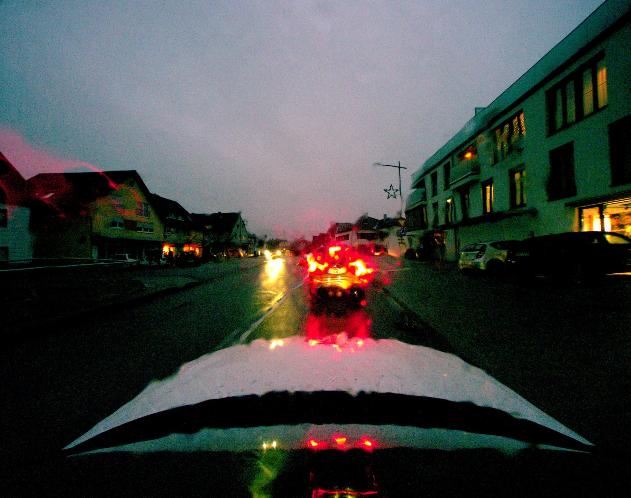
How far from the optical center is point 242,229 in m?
69.8

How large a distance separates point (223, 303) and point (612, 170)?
15320mm

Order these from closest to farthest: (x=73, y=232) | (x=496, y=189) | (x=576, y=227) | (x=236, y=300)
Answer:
(x=236, y=300)
(x=576, y=227)
(x=496, y=189)
(x=73, y=232)

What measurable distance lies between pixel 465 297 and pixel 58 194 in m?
40.6

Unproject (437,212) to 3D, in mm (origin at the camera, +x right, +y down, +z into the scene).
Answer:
(11795, -3468, 23748)

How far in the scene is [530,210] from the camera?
1254 cm

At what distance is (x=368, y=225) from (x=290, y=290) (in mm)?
62130

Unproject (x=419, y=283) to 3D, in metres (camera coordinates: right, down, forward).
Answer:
(3.94, 1.41, 9.38)

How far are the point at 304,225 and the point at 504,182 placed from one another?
1528 cm

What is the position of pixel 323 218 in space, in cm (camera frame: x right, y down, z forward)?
(10, -89, 730)

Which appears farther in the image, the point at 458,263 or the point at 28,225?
the point at 28,225

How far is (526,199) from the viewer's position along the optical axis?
13.1 metres

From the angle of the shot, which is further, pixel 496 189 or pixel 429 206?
pixel 429 206

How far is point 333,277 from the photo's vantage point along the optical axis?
7155mm

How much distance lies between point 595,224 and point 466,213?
8.83m

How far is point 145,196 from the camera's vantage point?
34.2m

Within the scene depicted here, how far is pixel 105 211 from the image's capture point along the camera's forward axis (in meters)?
28.0

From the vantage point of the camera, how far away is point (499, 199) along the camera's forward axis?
50.0 ft

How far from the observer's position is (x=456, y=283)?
27.9ft

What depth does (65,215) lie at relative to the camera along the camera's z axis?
85.9 ft

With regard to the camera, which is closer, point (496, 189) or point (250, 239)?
point (496, 189)

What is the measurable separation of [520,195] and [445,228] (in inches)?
241

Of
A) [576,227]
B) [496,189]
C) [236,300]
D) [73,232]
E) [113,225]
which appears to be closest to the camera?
[236,300]
